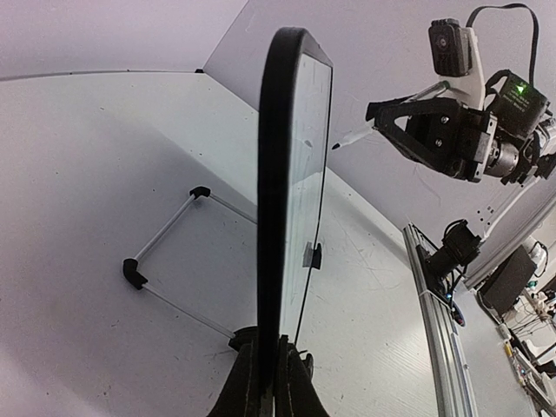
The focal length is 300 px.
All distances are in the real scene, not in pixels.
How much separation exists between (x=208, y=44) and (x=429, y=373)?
0.86 m

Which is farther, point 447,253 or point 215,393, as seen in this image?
point 447,253

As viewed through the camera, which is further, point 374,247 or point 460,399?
point 374,247

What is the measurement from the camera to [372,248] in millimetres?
534

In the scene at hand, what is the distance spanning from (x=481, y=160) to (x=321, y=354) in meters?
0.23

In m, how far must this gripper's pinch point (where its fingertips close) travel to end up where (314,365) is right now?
0.19

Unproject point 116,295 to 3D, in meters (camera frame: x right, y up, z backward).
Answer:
(-0.111, -0.067, -0.187)

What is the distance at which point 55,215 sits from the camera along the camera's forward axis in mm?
195

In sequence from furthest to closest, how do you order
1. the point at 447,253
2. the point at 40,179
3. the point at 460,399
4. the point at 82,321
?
the point at 447,253
the point at 460,399
the point at 40,179
the point at 82,321

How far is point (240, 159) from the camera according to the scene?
0.48 meters

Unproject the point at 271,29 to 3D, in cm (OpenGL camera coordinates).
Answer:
(0.3, 46.6, -70.4)

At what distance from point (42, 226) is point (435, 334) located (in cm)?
55.8

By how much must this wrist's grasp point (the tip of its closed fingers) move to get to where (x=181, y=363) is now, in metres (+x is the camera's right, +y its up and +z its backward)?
(-0.062, -0.060, -0.085)

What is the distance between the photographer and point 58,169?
0.23m

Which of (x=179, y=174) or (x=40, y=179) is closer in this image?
(x=40, y=179)

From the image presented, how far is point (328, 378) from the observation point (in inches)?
9.52

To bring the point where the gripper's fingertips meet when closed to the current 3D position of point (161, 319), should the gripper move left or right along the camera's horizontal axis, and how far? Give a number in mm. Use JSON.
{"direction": "left", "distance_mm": 81}

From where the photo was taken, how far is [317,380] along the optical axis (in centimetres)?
23.3

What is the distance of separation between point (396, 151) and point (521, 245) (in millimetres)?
571

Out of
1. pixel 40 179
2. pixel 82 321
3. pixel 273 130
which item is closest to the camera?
pixel 273 130

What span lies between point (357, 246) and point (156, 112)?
1.325ft

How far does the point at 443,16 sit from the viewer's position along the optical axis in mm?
559

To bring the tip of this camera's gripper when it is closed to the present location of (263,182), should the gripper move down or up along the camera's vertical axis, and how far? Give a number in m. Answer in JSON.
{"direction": "up", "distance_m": 0.056}

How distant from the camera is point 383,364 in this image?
0.983 ft

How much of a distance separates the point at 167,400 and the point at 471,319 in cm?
77.2

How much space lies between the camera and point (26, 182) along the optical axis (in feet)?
0.64

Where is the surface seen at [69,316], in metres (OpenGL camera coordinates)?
(-0.130, -0.074, -0.152)
